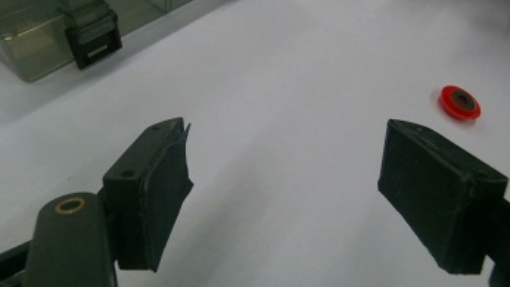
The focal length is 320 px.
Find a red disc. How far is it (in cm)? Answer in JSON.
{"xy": [462, 106], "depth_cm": 21.2}
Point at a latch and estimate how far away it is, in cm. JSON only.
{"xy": [92, 31], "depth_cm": 15.9}
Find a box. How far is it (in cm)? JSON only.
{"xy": [49, 11], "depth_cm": 14.3}
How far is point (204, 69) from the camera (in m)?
0.195
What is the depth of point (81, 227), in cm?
6.1
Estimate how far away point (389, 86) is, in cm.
22.2
